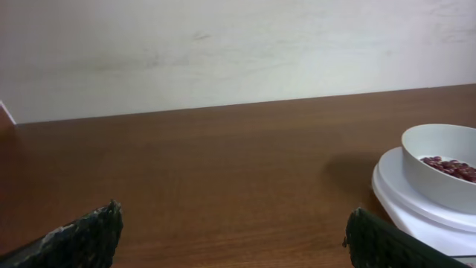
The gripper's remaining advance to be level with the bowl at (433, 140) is 204 millimetres.
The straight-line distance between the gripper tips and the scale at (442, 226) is 265 millimetres.
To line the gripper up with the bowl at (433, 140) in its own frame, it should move 253 millimetres to the right and 71 millimetres down.
